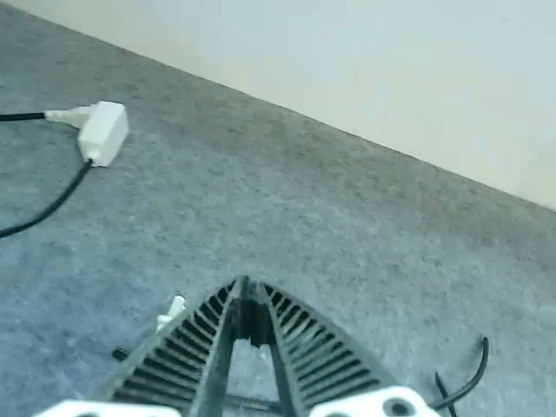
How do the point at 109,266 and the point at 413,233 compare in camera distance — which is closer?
the point at 109,266

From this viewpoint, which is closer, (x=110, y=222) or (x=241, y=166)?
(x=110, y=222)

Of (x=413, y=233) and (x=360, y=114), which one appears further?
(x=360, y=114)

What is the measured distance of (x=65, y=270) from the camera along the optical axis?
0.780 feet

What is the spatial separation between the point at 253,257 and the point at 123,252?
0.279ft

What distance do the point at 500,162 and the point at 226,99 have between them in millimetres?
269

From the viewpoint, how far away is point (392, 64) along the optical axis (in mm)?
335

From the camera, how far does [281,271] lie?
0.28 meters

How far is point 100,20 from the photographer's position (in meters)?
0.38

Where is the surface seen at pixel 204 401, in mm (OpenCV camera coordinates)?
(-16, 38, 78)

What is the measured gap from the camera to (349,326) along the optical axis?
0.26 meters

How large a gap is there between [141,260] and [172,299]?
3.5cm

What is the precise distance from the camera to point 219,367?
0.298 feet

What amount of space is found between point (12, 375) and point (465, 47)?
368 mm

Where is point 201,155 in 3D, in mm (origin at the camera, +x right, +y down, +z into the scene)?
(-72, -45, 325)

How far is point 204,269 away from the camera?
0.26 meters

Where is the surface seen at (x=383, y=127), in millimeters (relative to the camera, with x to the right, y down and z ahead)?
(93, -79, 380)

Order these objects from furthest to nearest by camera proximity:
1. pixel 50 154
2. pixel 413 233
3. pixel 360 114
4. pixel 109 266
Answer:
1. pixel 360 114
2. pixel 413 233
3. pixel 50 154
4. pixel 109 266

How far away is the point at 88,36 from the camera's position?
38.7cm

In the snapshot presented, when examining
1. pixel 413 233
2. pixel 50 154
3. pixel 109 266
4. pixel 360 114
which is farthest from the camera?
pixel 360 114

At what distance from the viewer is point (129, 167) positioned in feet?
0.98

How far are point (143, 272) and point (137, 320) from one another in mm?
32

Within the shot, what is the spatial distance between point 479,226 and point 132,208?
0.29 m
